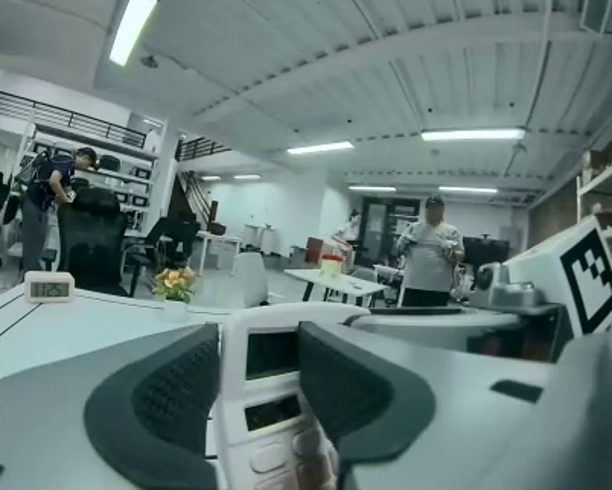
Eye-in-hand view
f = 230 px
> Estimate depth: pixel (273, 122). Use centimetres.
It's roughly 362.7 cm from the lens.
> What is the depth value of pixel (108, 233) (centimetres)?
127.6 cm, roughly.
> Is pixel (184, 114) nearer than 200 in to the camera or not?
Yes.
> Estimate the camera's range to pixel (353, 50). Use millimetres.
1758 mm, roughly.
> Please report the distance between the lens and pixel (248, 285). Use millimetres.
Its depth is about 1409 mm.
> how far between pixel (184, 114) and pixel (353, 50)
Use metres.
It comes to 3.143 m.
